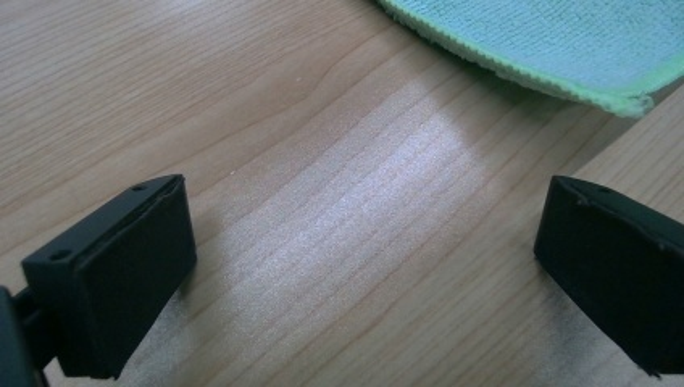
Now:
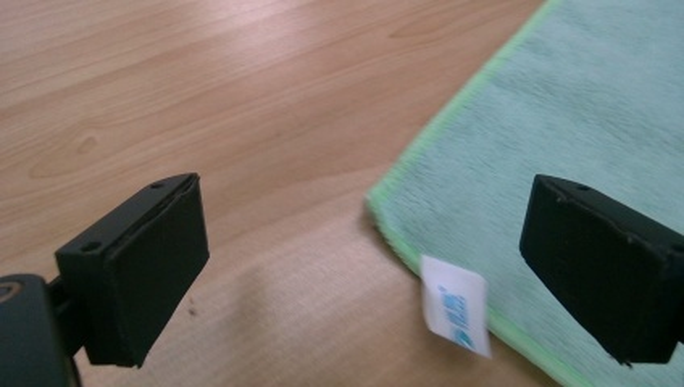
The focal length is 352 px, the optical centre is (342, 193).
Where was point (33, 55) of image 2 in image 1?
out of view
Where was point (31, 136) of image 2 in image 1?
out of view
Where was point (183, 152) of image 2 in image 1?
out of view
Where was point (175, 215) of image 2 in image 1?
on the gripper
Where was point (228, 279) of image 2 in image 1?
[26, 22]
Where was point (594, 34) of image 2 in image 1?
out of view
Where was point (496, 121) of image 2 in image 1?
out of view
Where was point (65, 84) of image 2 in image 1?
out of view
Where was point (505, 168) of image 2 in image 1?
out of view
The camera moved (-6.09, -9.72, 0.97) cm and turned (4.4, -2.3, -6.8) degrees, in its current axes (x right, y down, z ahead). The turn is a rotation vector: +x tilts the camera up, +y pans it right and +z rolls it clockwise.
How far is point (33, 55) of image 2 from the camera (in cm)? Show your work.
In image 1: out of view, so can't triangulate
Estimated depth ≈ 17.5 cm
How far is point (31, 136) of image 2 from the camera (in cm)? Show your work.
In image 1: out of view, so can't triangulate
Estimated depth ≈ 15.4 cm
